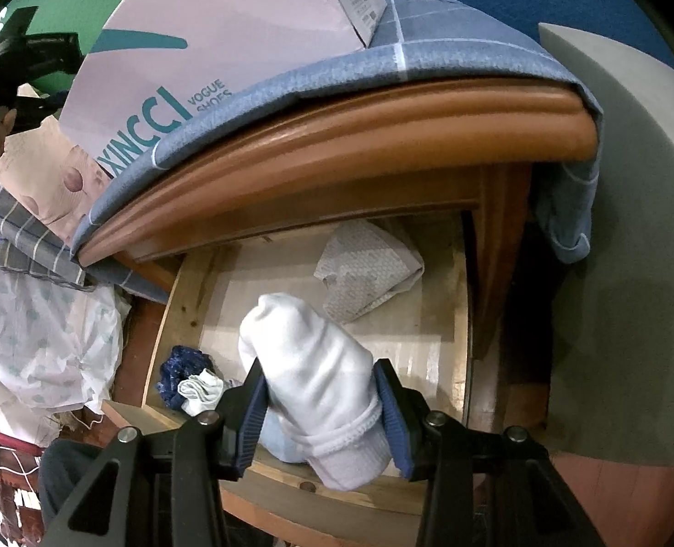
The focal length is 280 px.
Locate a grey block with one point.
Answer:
(624, 201)

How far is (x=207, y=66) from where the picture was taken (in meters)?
0.118

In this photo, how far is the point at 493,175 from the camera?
0.390 ft

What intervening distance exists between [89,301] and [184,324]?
0.872 meters

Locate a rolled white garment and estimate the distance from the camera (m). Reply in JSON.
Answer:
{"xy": [313, 362], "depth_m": 0.098}

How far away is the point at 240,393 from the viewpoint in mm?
85

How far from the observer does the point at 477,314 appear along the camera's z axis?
266mm

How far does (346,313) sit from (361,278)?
0.040 metres

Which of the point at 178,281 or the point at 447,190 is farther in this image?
the point at 178,281

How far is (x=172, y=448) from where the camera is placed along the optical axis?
5.9 centimetres

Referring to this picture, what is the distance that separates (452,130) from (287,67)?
9.9 centimetres

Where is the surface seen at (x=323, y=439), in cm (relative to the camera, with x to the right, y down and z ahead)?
(-0.4, 6.0, 8.9)

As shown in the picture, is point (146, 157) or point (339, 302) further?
point (339, 302)

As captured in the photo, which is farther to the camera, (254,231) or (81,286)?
(81,286)

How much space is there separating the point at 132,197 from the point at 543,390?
58.2 centimetres

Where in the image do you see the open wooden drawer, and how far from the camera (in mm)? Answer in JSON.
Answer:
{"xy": [437, 330], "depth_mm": 251}

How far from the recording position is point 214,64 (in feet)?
0.384

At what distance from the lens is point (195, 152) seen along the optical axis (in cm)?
11.7

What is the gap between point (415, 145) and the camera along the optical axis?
0.083 meters

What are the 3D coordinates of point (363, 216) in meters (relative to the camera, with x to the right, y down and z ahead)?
(0.017, -0.035, 0.172)
